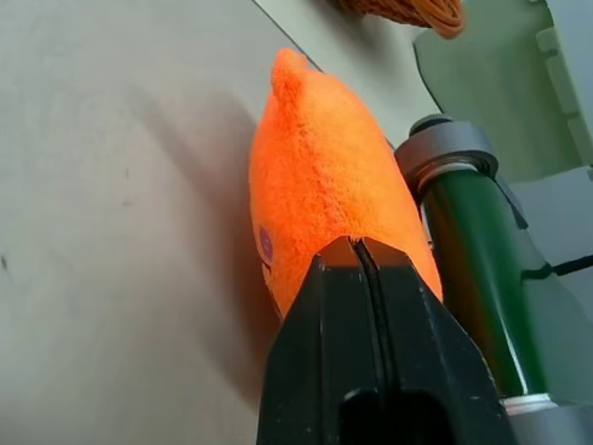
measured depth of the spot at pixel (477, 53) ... 50cm.
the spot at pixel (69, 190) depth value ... 11cm.
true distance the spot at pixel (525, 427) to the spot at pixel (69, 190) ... 12cm.
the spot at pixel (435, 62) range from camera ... 53cm.
